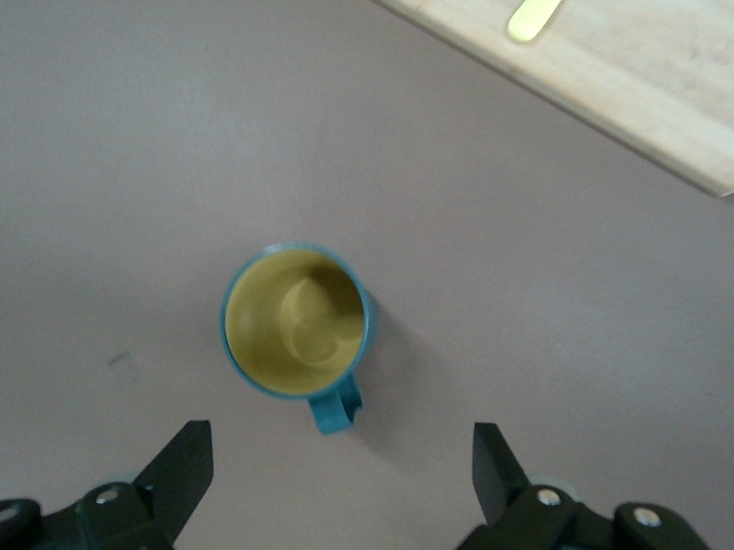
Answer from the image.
Camera-to-cup at pixel (298, 327) range (cm)? Round it.

33

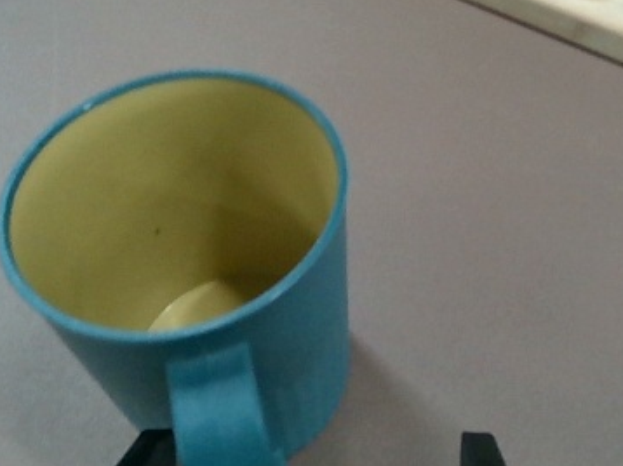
Camera-to-point (131, 190) range (cm)? Round it.

20

